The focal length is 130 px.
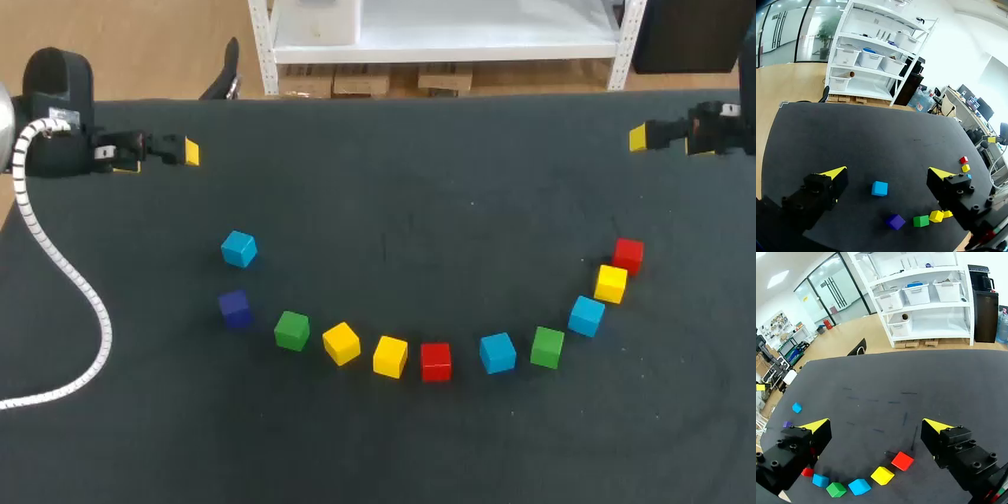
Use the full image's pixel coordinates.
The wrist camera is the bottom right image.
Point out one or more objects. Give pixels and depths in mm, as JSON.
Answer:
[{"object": "red cube", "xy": [806, 472], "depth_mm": 228}]

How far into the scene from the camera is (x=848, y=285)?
2857 millimetres

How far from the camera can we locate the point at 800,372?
0.716m

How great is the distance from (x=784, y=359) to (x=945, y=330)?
4033 mm

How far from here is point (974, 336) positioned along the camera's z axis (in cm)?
126.9

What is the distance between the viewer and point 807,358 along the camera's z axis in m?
3.066

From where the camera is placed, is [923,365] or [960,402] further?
[923,365]

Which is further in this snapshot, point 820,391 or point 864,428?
point 820,391

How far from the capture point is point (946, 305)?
1054 millimetres

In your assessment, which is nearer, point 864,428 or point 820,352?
point 864,428

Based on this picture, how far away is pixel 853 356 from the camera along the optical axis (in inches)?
22.10

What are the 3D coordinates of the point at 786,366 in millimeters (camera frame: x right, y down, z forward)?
(-2782, -332, 2890)

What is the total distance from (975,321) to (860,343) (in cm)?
138.9

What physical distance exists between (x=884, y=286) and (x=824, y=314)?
3.483m

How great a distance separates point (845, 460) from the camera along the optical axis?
0.840 feet

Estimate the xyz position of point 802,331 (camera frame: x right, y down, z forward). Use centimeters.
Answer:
(-301.8, -173.9, 382.5)

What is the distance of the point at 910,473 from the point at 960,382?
0.828 feet

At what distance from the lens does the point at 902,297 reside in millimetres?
1210
